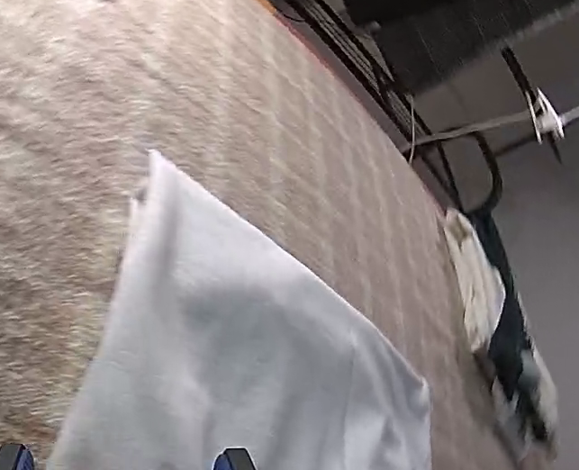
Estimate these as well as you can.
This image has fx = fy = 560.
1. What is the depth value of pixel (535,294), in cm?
About 155.6 centimetres
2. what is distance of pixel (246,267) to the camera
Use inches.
About 8.9 inches
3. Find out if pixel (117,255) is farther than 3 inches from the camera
Yes
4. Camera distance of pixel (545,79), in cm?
About 167.5 centimetres
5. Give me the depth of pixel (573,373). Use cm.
About 133.3 centimetres
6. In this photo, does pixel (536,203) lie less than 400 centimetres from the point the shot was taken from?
Yes
